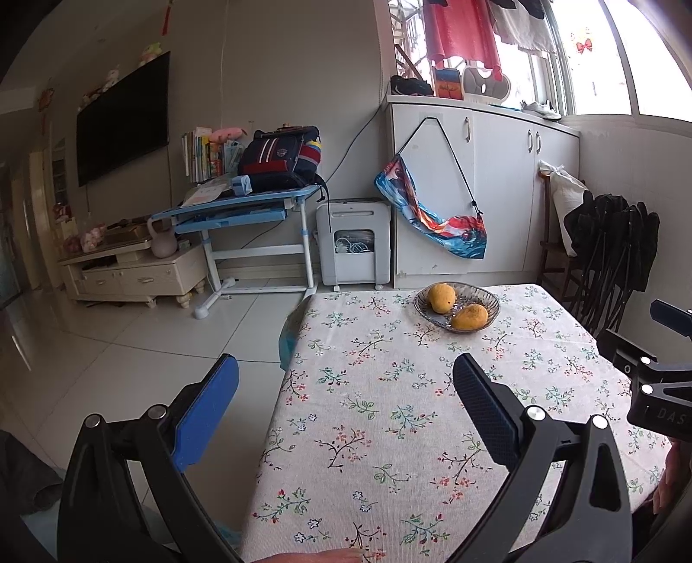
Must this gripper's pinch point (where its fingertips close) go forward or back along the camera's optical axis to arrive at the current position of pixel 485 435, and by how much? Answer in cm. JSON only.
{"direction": "back", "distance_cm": 5.8}

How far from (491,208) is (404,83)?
860 mm

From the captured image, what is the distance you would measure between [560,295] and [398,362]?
1272 mm

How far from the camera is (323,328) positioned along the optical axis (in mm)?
408

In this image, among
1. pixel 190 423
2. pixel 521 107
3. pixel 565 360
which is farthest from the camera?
pixel 521 107

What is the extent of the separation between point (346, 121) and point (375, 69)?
1.182 ft

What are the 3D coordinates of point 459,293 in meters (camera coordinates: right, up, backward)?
(0.220, -0.022, -0.476)

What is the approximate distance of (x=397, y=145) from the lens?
3.598 ft

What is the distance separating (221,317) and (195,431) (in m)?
1.347

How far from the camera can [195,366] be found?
93.7 cm

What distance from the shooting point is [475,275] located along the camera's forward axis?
53.30 inches

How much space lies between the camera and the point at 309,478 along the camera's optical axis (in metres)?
0.192

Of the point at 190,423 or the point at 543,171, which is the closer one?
the point at 190,423

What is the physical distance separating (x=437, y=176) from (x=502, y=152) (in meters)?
0.403

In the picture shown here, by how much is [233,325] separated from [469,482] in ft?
3.985

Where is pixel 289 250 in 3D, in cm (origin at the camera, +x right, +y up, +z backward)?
(-28.0, 16.1, -135.2)

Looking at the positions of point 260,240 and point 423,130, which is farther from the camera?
point 260,240

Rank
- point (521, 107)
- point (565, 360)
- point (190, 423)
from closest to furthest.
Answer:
point (190, 423) < point (565, 360) < point (521, 107)

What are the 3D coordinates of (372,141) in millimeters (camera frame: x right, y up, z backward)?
(151, 750, -1291)

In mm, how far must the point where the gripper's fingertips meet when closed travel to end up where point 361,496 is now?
156

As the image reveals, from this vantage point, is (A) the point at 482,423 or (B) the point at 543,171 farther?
(B) the point at 543,171

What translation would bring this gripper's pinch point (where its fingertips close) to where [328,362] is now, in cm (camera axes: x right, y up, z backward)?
(-2.1, -7.1, -21.2)

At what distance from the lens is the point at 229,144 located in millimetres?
1227

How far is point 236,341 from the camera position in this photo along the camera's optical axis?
3.570 feet

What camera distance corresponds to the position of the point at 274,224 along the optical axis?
1470 millimetres

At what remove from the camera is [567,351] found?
11.40 inches

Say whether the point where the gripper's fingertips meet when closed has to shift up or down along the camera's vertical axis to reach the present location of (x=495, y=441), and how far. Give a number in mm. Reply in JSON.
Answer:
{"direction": "down", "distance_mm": 17}
